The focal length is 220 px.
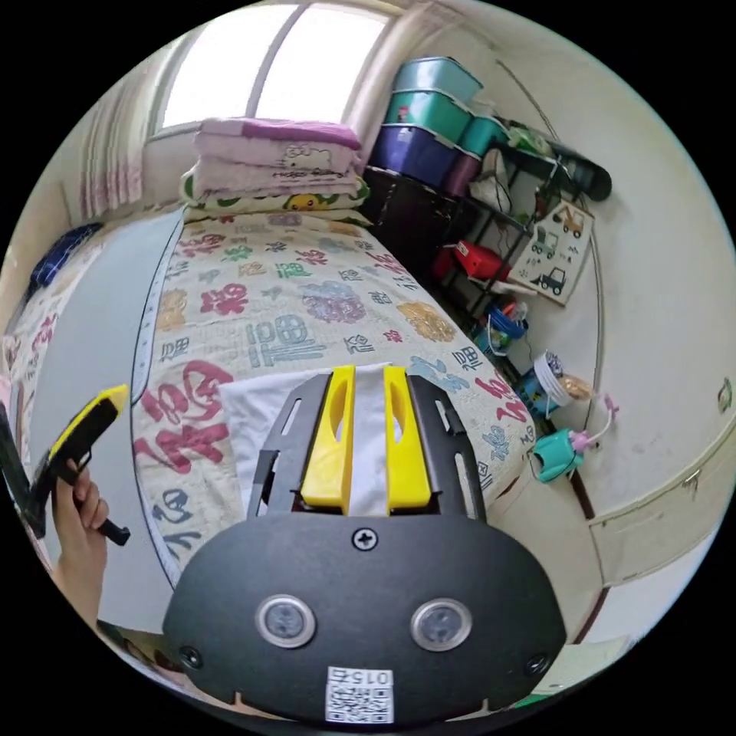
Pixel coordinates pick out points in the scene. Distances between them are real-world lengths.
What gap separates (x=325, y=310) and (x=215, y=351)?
0.377 meters

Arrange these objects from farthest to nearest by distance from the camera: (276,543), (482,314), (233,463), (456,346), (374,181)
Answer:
(482,314) → (374,181) → (456,346) → (233,463) → (276,543)

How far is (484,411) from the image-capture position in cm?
64.8

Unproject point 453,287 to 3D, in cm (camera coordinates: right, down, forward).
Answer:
(102.4, -100.6, 223.5)

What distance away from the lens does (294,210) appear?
1.110 m

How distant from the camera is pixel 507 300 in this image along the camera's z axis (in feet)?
5.254

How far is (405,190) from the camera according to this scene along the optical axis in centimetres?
131.9

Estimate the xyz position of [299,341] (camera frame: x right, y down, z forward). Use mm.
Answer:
(-188, -99, 612)

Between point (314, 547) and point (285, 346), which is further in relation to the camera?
point (285, 346)

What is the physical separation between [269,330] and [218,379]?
212 millimetres

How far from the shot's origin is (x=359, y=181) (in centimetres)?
111.2

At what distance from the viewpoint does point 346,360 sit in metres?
0.606

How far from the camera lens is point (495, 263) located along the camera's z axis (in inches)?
57.22

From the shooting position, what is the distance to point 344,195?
115.2 centimetres

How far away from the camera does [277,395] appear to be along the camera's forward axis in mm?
445

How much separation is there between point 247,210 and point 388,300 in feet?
3.520

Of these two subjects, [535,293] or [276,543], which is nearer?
[276,543]

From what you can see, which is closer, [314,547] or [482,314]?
[314,547]

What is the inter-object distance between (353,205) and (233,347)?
1.374 m

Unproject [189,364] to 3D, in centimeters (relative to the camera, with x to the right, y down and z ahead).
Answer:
(-45.6, -2.9, 46.0)

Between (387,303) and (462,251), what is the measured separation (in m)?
1.244

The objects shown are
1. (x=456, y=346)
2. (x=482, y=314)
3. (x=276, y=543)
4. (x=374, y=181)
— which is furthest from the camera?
(x=482, y=314)

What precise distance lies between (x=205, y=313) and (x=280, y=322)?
255mm
